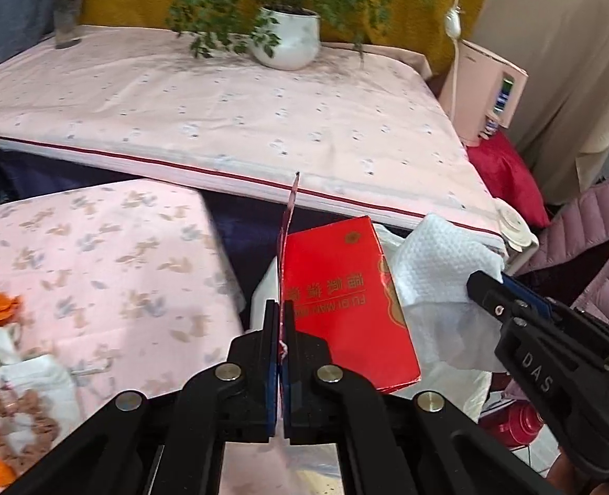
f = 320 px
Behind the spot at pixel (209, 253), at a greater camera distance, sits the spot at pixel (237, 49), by 245 mm.
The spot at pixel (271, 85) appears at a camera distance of 579 mm.
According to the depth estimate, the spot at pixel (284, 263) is 161 mm from the camera.
